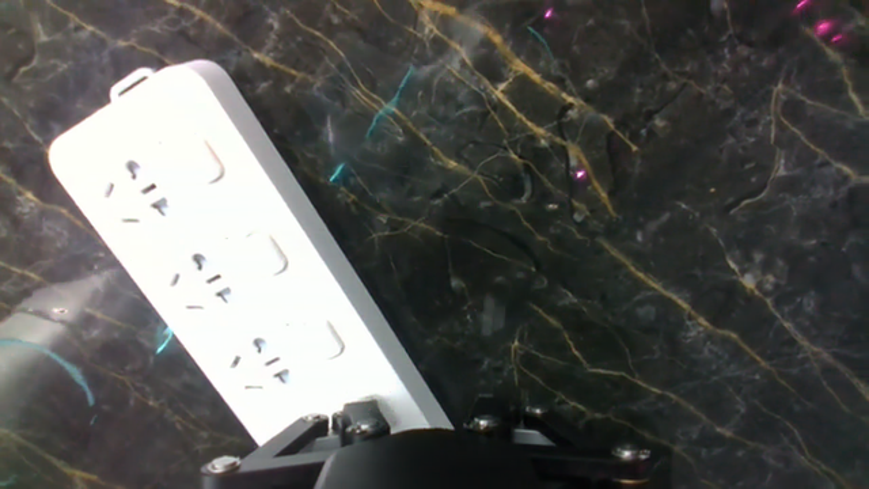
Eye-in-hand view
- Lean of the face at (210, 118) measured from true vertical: 88 degrees
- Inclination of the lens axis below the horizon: 69 degrees
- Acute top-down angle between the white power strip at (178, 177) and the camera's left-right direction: 62 degrees
